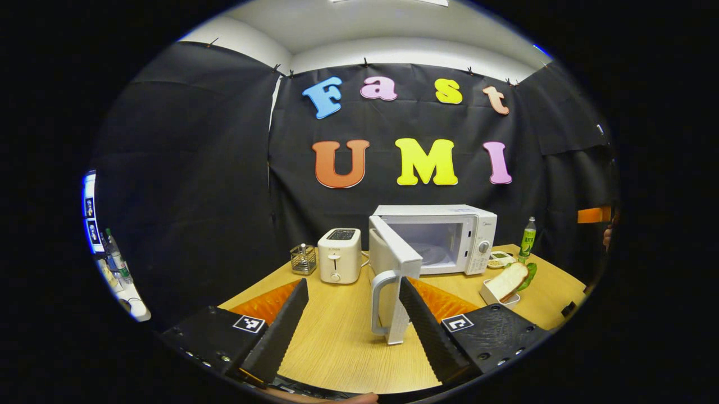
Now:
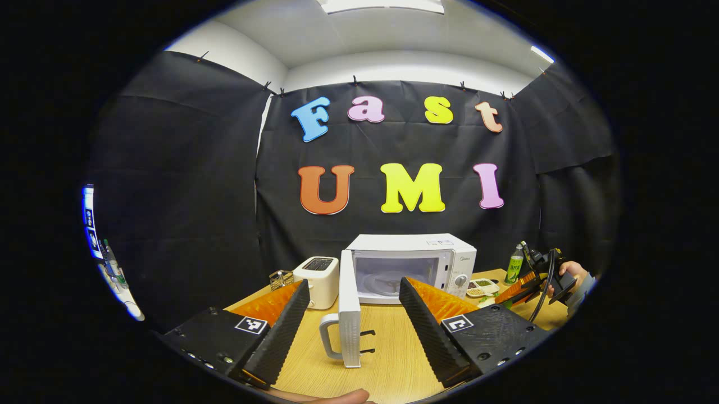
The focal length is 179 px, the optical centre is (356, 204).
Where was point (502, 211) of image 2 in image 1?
[511, 187]
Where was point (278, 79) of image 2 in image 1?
[285, 63]
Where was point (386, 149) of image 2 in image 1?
[400, 125]
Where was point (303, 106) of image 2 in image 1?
[314, 86]
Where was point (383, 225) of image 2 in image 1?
[400, 197]
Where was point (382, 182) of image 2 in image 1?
[397, 155]
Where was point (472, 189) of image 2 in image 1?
[483, 165]
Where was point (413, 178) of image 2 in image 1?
[427, 153]
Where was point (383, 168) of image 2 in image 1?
[397, 143]
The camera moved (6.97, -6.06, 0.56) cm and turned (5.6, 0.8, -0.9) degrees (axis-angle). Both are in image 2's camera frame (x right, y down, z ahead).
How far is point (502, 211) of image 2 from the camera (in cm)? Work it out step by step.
Match in image 1: (511, 187)
Lens distortion: too large to triangulate
Depth ≈ 75.6 cm
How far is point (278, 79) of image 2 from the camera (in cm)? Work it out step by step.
Match in image 1: (285, 63)
Lens distortion: too large to triangulate
Depth ≈ 127.3 cm
